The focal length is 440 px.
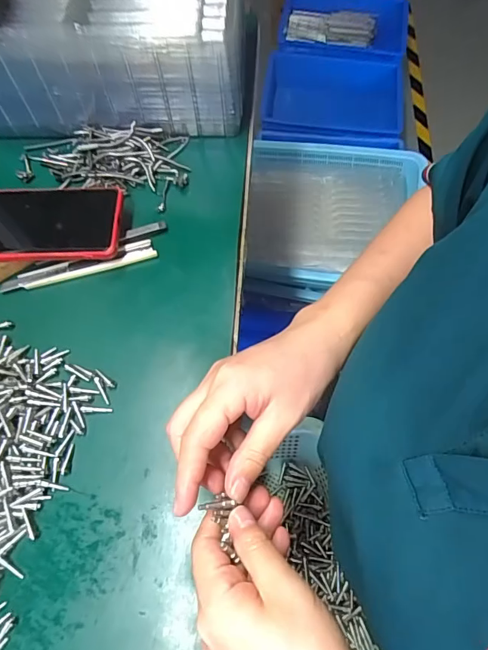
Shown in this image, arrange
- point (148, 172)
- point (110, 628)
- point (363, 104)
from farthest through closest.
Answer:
point (363, 104) → point (148, 172) → point (110, 628)

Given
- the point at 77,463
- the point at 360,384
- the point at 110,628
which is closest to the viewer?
the point at 360,384

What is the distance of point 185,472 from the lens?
237mm

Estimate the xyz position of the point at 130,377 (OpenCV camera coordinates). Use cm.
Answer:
(-9.5, 4.6, 36.6)

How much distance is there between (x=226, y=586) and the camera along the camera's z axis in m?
0.199

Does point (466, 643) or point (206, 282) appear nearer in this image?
point (466, 643)

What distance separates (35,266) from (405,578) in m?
0.387

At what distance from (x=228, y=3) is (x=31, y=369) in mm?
371

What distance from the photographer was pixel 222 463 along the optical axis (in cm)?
26.9

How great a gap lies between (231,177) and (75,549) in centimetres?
38.6

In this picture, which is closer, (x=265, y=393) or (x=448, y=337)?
(x=448, y=337)

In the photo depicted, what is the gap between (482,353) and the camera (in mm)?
182

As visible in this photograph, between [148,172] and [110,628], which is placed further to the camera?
[148,172]

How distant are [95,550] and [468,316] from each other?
289 mm

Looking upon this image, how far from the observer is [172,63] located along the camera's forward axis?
42.2 cm

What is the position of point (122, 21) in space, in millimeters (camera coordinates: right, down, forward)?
(-103, -257, 414)

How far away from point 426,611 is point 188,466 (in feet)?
0.442

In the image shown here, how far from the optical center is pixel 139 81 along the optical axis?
43.7cm

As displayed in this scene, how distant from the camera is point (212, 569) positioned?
0.208 meters

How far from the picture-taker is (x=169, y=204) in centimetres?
45.1

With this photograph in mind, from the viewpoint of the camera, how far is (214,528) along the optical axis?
233 millimetres

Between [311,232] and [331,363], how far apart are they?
53.5 cm

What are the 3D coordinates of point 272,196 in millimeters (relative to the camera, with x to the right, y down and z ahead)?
(53, -221, 804)
